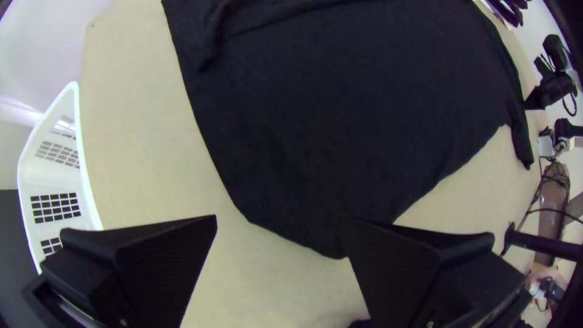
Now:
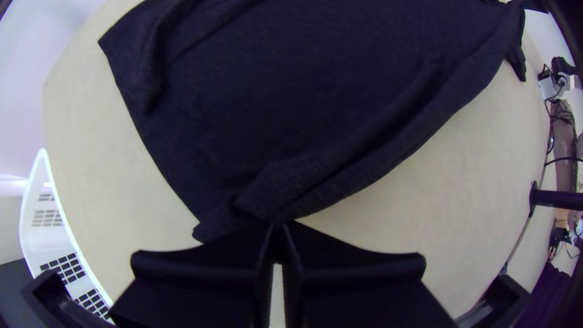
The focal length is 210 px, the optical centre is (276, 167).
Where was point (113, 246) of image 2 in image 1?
[126, 180]
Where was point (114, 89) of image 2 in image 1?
[169, 46]
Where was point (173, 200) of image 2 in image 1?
[201, 146]
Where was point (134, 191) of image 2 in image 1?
[166, 133]
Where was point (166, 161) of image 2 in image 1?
[204, 114]
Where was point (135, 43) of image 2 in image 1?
[197, 14]
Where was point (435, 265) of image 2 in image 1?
hidden
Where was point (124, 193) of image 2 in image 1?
[156, 133]
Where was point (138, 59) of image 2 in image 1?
[198, 28]
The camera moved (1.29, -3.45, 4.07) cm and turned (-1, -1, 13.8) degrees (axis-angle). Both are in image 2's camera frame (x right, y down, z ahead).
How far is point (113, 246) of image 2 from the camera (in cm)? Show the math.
Match in image 1: (126, 180)
Lens distortion: too large to triangulate
Depth ≈ 16.7 cm
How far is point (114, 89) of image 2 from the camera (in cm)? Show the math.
Match in image 1: (169, 46)
Lens distortion: too large to triangulate
Depth ≈ 17.0 cm
